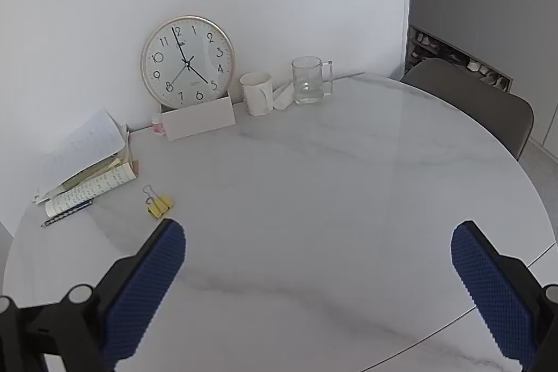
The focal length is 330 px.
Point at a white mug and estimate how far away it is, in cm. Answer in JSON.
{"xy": [256, 83], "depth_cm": 83.8}
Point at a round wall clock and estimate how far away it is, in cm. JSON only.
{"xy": [188, 59], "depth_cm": 77.4}
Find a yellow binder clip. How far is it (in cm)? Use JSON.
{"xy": [158, 204], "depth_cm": 59.7}
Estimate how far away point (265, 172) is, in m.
0.696
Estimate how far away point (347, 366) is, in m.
0.371
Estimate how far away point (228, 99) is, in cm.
79.6
